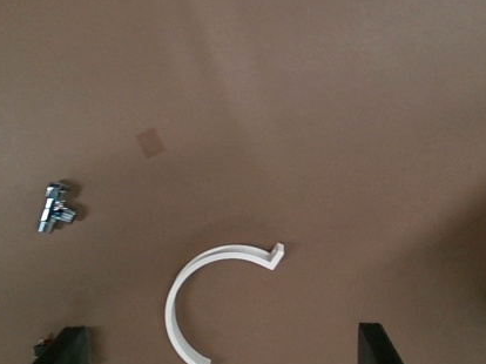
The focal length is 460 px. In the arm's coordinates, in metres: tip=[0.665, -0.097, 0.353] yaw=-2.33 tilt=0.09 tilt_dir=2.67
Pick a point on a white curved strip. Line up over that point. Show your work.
White curved strip: at (265, 258)
Going straight down, the gripper lands at: (237, 160)
Error right in the picture: about 0.030 m
Error up in the picture: about -0.113 m
Picture right, in the arm's axes = (cos(yaw), sin(yaw)) = (cos(-2.33), sin(-2.33)) = (-0.688, -0.725)
Picture up, in the arm's axes = (-sin(yaw), cos(yaw)) = (0.725, -0.688)
Move = error right * picture right + error up * picture up = 0.030 * (-0.688, -0.725) + (-0.113) * (0.725, -0.688) = (-0.103, 0.056) m
Goal = tip + move = (0.665, -0.097) + (-0.103, 0.056) = (0.562, -0.041) m
Length of the move = sqrt((-0.103)^2 + 0.056^2) = 0.117 m
Already lined up (within 0.02 m)? 0.117 >= 0.02, so no
